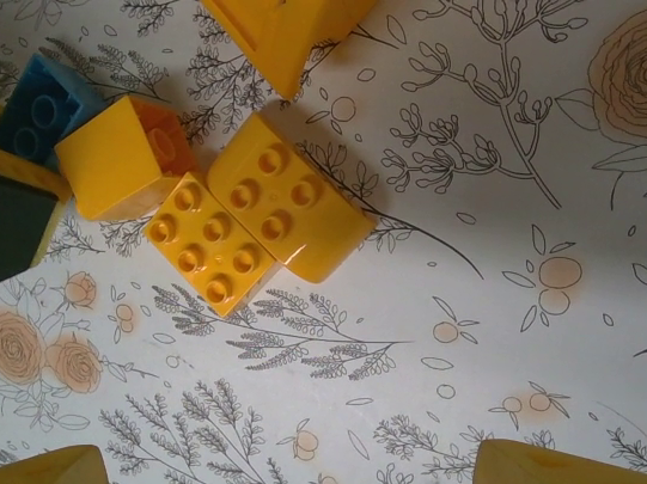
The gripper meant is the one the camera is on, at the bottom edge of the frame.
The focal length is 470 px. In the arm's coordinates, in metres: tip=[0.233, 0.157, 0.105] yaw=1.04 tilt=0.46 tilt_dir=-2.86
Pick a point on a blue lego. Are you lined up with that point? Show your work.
Blue lego: at (50, 104)
Going straight down, the gripper lands at: (368, 348)
Error right in the picture ≈ -0.123 m
Error up in the picture ≈ 0.097 m
Picture right, in the arm's axes = (cos(yaw), sin(yaw)) = (cos(1.04), sin(1.04)) = (0.506, 0.862)
Picture up, in the arm's axes = (-sin(yaw), cos(yaw)) = (-0.862, 0.506)
Move = error right · picture right + error up · picture up = -0.123 · (0.506, 0.862) + 0.097 · (-0.862, 0.506) = (-0.146, -0.057) m
Target = tip + move = (0.233, 0.157) + (-0.146, -0.057) = (0.087, 0.100) m
Distance to move = √((-0.146)² + (-0.057)²) = 0.157 m
Lined up (within 0.02 m)? 0.157 ≥ 0.02, so no
